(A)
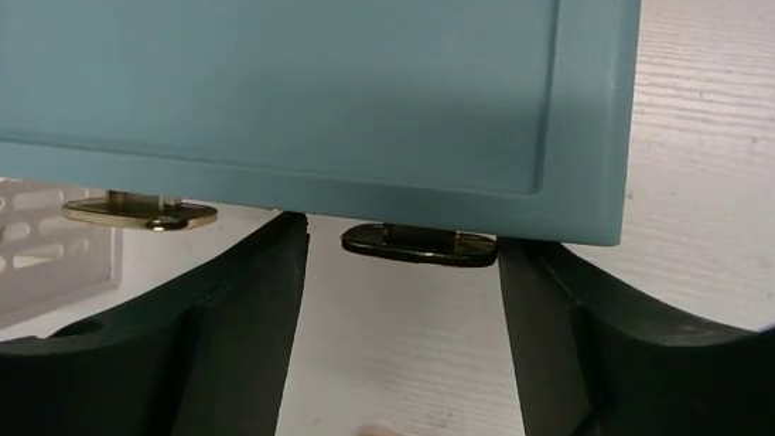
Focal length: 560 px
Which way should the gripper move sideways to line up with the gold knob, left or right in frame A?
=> left
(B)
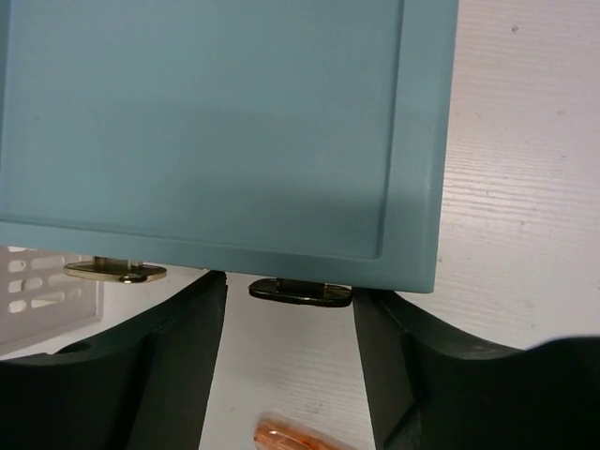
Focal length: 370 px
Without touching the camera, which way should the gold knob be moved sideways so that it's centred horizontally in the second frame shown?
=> right
